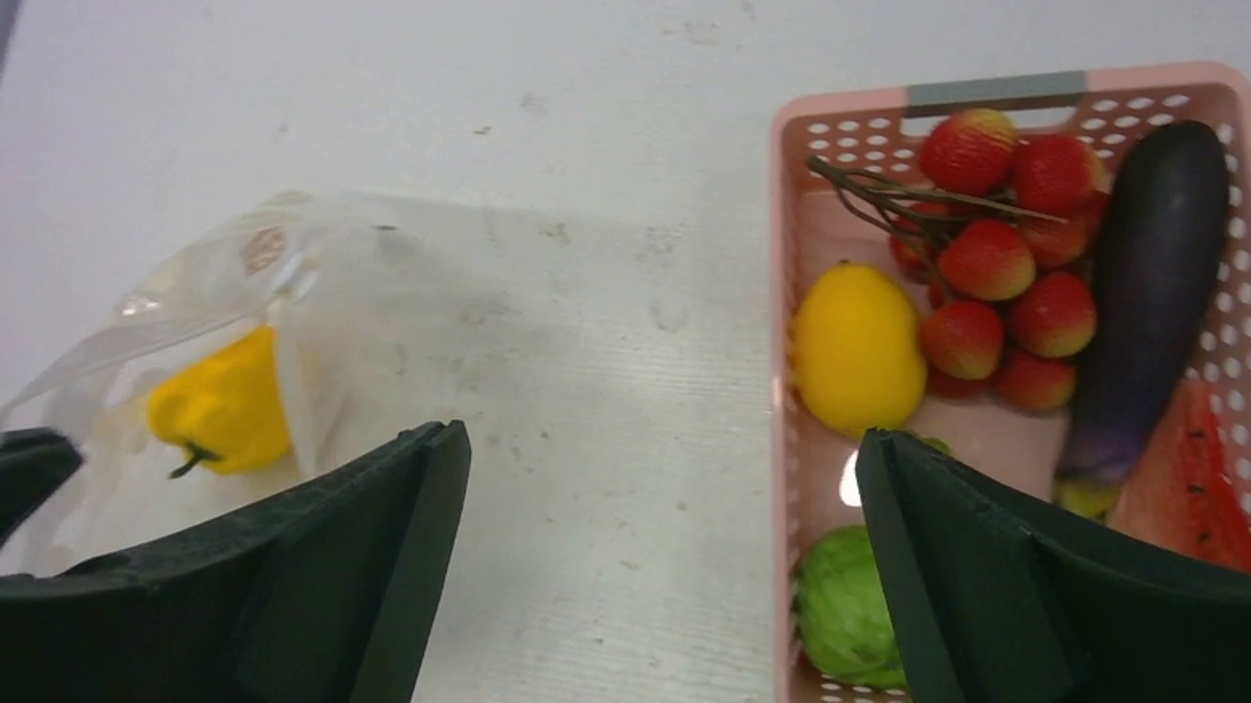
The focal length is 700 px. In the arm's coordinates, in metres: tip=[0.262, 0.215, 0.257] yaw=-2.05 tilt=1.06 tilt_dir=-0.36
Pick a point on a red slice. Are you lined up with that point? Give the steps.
Red slice: at (1176, 511)
Spot straight below the gripper: (762, 462)
Gap right in the image ≈ 0.190 m
Gap up in the image ≈ -0.024 m
Image right, in the arm's axes = (cos(yaw), sin(yaw)) = (cos(-2.05), sin(-2.05)) = (-0.461, -0.887)
Image up, in the arm's axes = (-sin(yaw), cos(yaw)) = (0.887, -0.461)
Move = gap right × image right + gap up × image up = 0.190 × (-0.461, -0.887) + (-0.024) × (0.887, -0.461) = (-0.109, -0.157) m
Target = tip + move = (0.262, 0.215) + (-0.109, -0.157) = (0.153, 0.058) m
Length of the move = √((-0.109)² + (-0.157)²) = 0.191 m
Lined up (within 0.02 m)? 0.191 ≥ 0.02, so no
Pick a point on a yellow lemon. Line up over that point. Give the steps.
Yellow lemon: at (860, 369)
Spot straight below the gripper: (762, 462)
Gap right in the image ≈ 0.053 m
Gap up in the image ≈ 0.042 m
Image right, in the arm's axes = (cos(yaw), sin(yaw)) = (cos(-2.05), sin(-2.05)) = (-0.461, -0.887)
Image up, in the arm's axes = (-sin(yaw), cos(yaw)) = (0.887, -0.461)
Move = gap right × image right + gap up × image up = 0.053 × (-0.461, -0.887) + 0.042 × (0.887, -0.461) = (0.013, -0.066) m
Target = tip + move = (0.262, 0.215) + (0.013, -0.066) = (0.275, 0.149) m
Length of the move = √(0.013² + (-0.066)²) = 0.067 m
Already lined up (within 0.02 m)? 0.067 ≥ 0.02, so no
